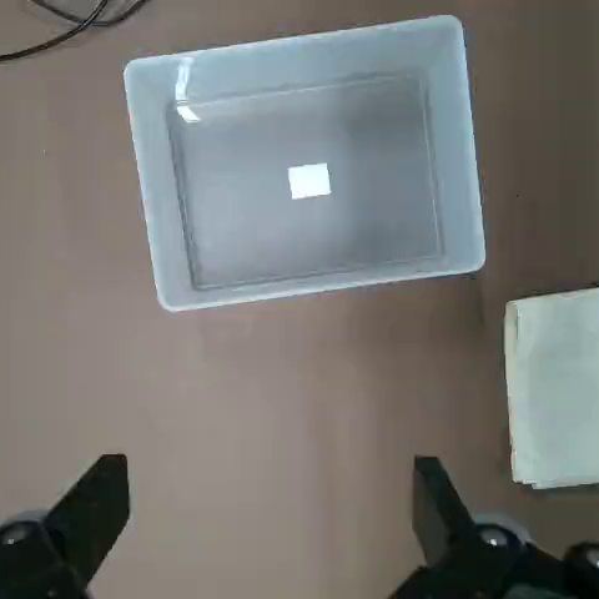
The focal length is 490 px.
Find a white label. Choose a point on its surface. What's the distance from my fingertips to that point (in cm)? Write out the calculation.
Where the fingertips would meet: pixel (273, 463), depth ≈ 15.6 cm
White label: pixel (308, 182), depth ≈ 56.6 cm
Forward = object depth − fingertip depth = 56.6 − 15.6 = 41.0 cm
Right of the fingertips ≈ 2.0 cm
Down from the fingertips ≈ -19.5 cm
Total distance = √(forward² + right² + down²) = √(41.0² + 2.0² + (-19.5)²) = 45.4 cm
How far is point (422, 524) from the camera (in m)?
0.13
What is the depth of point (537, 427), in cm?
57.4
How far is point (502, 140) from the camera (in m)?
0.56
